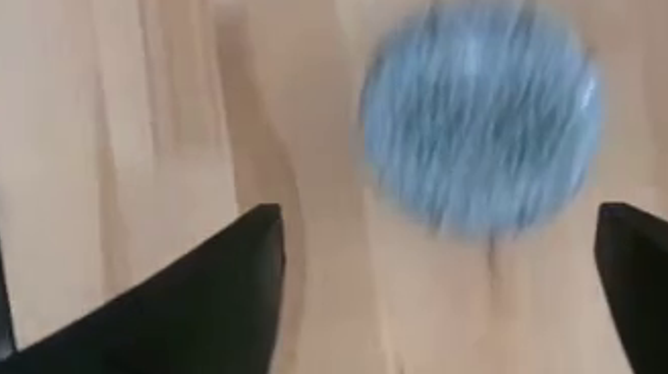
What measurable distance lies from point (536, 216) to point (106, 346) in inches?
4.34

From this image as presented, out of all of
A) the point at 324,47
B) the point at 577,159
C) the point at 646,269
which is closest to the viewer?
the point at 646,269

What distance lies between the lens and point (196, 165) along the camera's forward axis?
0.712 feet

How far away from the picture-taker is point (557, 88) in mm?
148

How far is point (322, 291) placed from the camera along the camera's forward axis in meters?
0.209

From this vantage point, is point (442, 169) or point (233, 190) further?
point (233, 190)

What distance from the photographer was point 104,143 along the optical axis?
0.226 metres

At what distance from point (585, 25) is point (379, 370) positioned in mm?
119

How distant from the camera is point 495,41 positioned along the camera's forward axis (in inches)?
5.90

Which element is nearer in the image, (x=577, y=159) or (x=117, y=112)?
(x=577, y=159)

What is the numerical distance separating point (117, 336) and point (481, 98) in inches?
4.11

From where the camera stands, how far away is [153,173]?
222 mm

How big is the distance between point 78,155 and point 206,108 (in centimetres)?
5.0

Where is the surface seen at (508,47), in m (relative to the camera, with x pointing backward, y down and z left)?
(-0.149, -0.032, -0.040)

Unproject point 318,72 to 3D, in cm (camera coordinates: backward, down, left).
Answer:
(-20.1, -3.5, 0.4)

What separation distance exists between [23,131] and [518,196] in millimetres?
172

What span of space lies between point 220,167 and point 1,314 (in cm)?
10.0

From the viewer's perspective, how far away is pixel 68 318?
0.236 m

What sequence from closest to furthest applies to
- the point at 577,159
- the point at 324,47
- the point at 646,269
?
the point at 646,269 → the point at 577,159 → the point at 324,47

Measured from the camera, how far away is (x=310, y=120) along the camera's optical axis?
0.669 ft

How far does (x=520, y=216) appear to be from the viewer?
0.496ft

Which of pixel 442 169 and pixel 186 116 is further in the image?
pixel 186 116

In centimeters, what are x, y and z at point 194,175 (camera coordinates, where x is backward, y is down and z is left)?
(-21.8, -0.4, 4.4)
